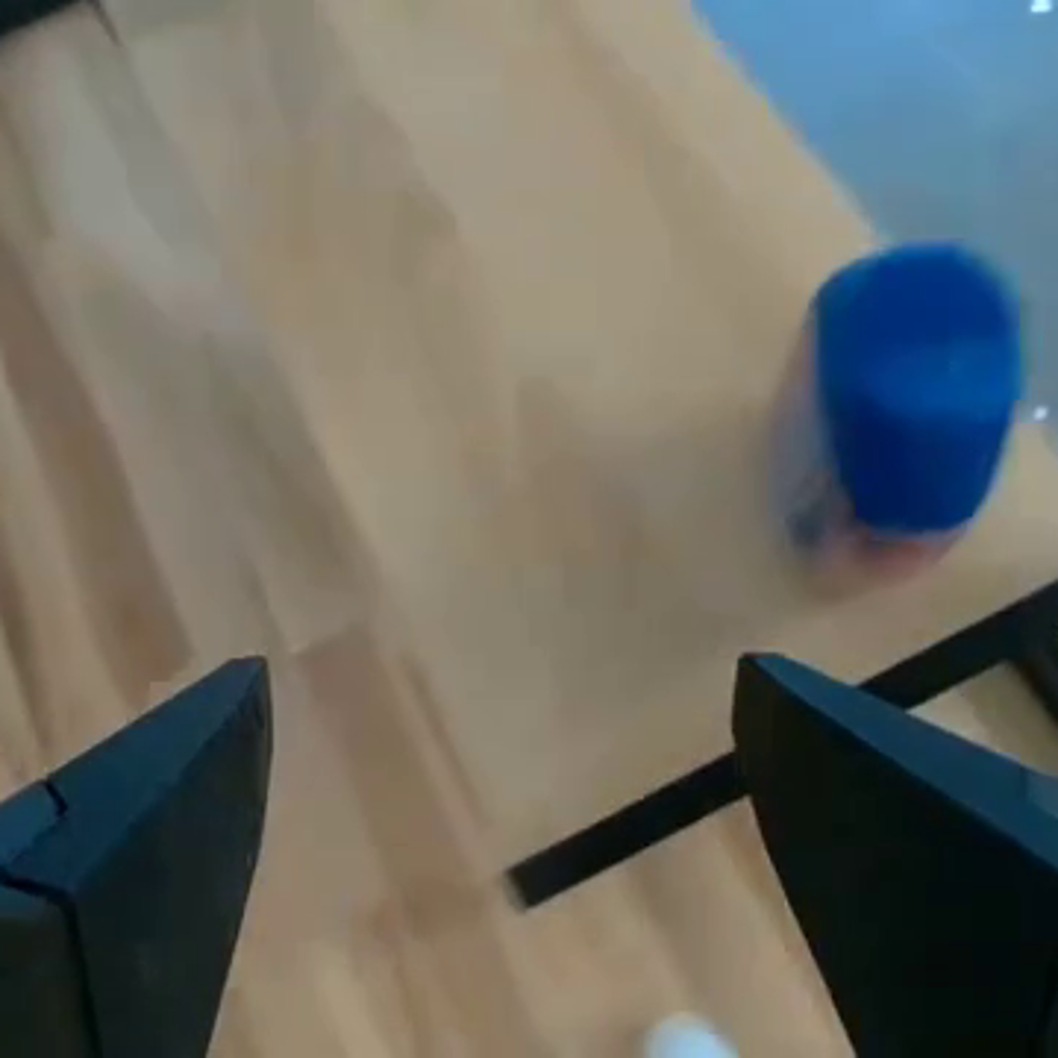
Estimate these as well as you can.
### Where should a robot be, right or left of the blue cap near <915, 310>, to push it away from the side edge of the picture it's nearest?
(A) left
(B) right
(B) right

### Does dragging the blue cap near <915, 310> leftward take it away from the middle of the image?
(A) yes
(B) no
(B) no

